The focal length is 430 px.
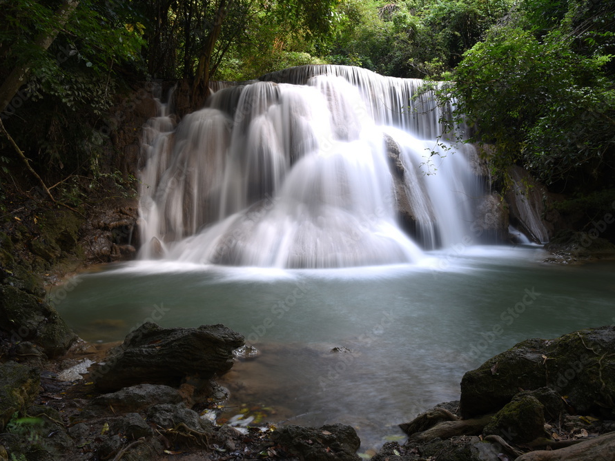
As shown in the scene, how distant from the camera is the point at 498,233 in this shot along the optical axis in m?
14.3

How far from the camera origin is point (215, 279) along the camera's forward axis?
8.94 metres

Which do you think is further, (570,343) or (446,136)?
(446,136)

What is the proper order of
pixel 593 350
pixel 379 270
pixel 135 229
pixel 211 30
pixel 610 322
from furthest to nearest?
pixel 211 30, pixel 135 229, pixel 379 270, pixel 610 322, pixel 593 350

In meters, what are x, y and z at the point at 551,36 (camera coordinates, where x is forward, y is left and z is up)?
(9.11, -5.16, 4.09)

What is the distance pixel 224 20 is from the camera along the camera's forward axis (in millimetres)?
14686

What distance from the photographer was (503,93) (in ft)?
22.0

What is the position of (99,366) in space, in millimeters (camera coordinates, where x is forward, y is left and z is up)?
(4165, 2028, -1331)

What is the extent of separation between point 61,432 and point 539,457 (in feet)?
9.50

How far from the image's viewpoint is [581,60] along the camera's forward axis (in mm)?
7080

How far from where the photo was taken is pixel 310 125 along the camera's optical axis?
43.6ft

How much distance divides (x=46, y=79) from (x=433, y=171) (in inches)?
426

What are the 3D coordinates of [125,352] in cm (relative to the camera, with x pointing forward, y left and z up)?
(396, 169, -114)

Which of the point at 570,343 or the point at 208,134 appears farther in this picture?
the point at 208,134

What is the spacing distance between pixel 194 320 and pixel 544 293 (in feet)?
20.6

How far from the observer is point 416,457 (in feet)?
9.01

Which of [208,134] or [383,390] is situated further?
[208,134]

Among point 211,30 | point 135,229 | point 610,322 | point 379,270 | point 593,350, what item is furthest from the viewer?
point 211,30

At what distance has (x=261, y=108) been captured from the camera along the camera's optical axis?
44.8ft

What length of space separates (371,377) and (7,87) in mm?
6338

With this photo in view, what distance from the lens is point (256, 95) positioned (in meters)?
13.8

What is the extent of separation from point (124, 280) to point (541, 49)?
8.67m

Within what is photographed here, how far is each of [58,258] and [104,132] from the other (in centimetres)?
458
